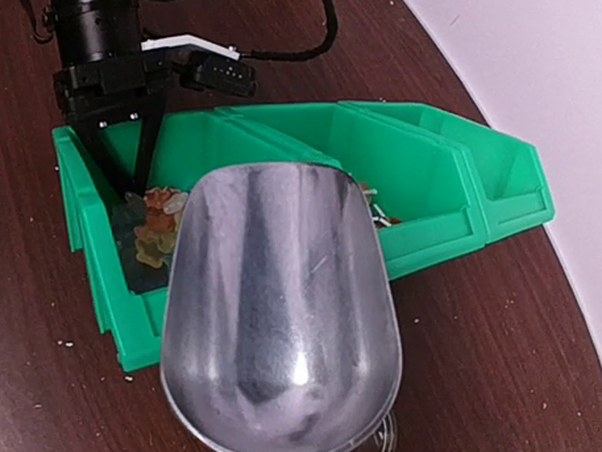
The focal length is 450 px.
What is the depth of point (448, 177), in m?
0.300
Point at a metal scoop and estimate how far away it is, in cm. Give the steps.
Pixel: (281, 305)
Opposite edges: (161, 365), (401, 365)
Apparent size = 401 - 161 = 240 px
True size ≈ 5.6 cm
Distance from the camera = focal length · true size / apparent size = 450 · 5.6 / 240 = 10.5 cm
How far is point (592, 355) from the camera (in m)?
0.518
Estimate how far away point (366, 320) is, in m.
0.103
